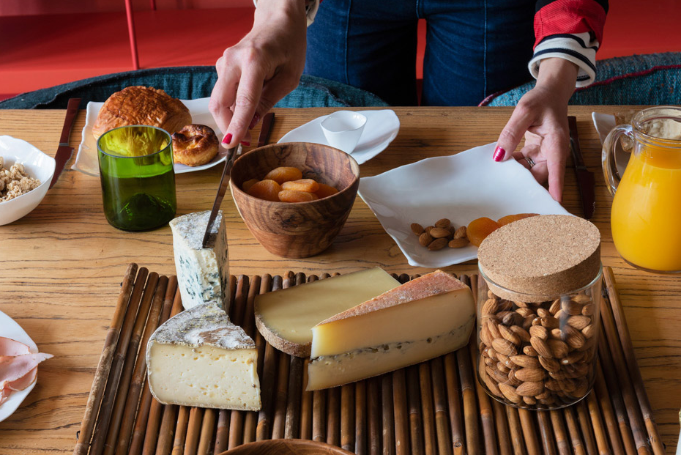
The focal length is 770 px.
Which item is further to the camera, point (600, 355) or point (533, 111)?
point (533, 111)

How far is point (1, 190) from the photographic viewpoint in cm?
131

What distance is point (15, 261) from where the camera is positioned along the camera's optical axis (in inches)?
46.9

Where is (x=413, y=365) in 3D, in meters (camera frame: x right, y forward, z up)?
(0.09, 0.96, -0.17)

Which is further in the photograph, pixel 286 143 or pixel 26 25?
pixel 26 25

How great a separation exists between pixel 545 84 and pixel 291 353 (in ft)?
2.34

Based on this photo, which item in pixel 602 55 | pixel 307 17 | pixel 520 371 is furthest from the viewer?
pixel 602 55

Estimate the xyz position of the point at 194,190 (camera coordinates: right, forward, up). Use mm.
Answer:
(-262, 1390, 67)

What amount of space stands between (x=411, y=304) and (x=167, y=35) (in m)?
2.69

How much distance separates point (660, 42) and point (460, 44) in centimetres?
145

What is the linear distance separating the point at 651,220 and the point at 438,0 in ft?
2.95

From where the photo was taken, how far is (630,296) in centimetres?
107

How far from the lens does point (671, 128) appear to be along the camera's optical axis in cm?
107

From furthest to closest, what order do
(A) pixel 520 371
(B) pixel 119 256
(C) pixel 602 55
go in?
(C) pixel 602 55 → (B) pixel 119 256 → (A) pixel 520 371

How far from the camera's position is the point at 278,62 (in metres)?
1.40

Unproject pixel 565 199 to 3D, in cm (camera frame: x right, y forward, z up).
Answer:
(38, 132, 5)

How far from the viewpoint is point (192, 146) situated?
1.41 meters

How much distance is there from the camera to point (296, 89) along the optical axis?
183 centimetres

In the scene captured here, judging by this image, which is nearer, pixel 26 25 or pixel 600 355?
pixel 600 355

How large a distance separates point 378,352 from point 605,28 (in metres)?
2.52

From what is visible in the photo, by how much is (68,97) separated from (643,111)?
1.31 metres

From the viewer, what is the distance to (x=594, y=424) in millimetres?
844

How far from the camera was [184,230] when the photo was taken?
1.01 metres
